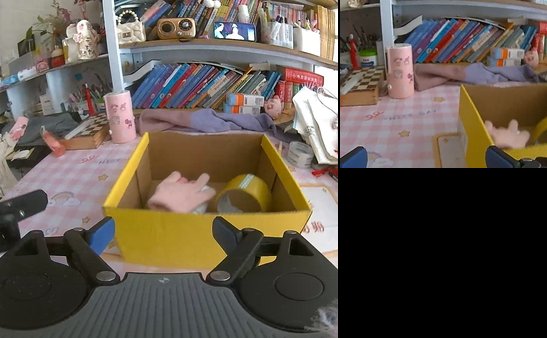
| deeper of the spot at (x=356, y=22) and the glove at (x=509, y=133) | the spot at (x=356, y=22) |
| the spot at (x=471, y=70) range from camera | 73.4 centimetres |
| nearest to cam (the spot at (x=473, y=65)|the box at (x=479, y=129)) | the box at (x=479, y=129) |
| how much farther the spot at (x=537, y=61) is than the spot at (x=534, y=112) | 33.4 centimetres |
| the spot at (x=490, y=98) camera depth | 43.6 centimetres |
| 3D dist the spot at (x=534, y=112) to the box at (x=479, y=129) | 25.5 centimetres |
